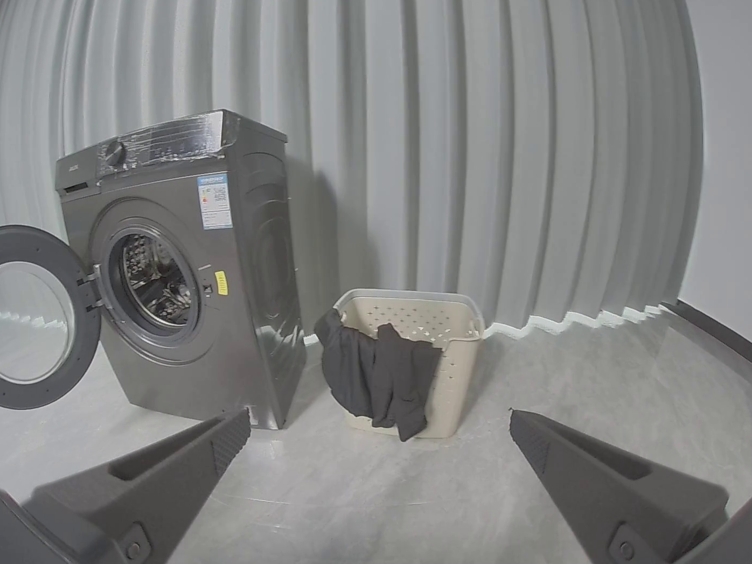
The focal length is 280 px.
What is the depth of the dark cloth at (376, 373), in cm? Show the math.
True span ~ 26.8 cm
Opposite edges: (323, 348), (427, 397)
Apparent span = sqrt((427 - 323)**2 + (397 - 348)**2) = 115 px
Distance from the camera = focal length * true span / apparent span = 280 * 26.8 / 115 = 65.3 cm
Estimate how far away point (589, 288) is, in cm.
120.8
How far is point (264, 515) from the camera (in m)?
0.494
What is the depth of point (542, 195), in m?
1.035
